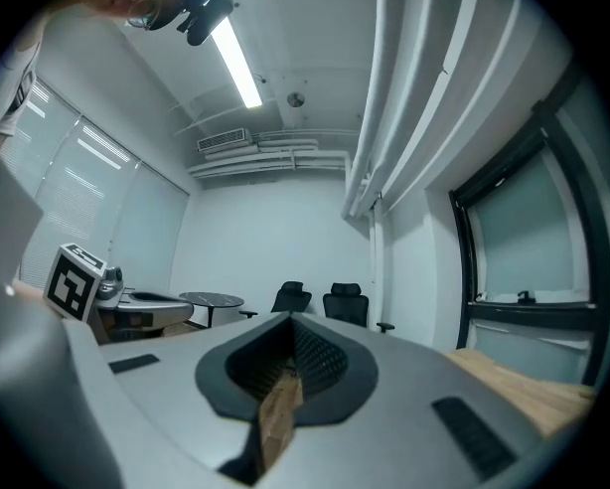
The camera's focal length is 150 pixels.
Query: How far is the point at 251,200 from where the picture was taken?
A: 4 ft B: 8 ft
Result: B
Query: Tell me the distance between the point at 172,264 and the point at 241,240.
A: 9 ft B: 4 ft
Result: B
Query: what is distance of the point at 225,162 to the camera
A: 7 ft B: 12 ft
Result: A
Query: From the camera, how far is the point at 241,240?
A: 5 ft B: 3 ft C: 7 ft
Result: C
